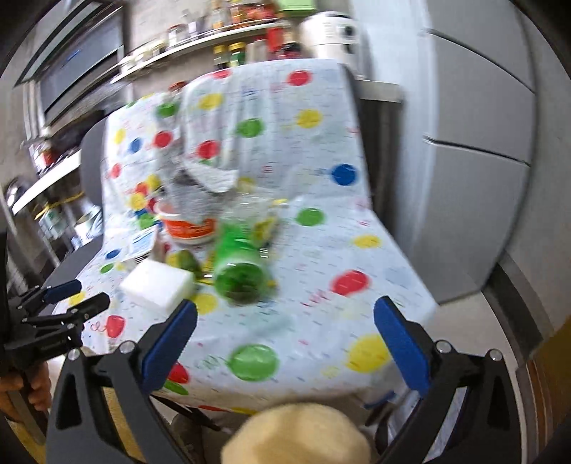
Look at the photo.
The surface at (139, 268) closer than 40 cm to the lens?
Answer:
yes
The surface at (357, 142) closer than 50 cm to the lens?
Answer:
yes
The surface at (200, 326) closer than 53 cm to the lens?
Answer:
yes
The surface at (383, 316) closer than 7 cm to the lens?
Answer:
no
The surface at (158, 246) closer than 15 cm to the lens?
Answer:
no
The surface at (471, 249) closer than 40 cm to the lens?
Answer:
no
